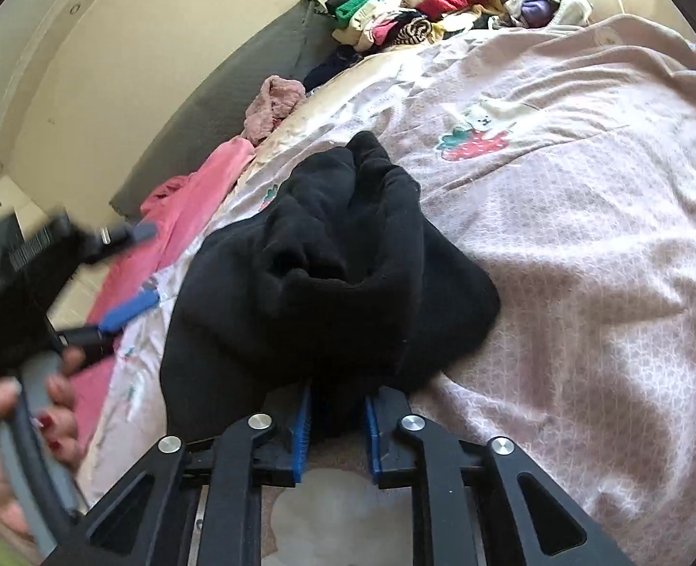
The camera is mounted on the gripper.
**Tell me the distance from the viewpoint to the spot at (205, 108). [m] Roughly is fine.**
1.59m.

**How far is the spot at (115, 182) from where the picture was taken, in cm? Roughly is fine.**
182cm.

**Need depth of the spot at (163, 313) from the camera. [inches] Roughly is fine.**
17in.

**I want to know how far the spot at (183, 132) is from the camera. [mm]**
1651mm.

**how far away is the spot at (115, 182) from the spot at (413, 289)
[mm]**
2763mm.

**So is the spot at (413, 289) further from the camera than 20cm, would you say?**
No.

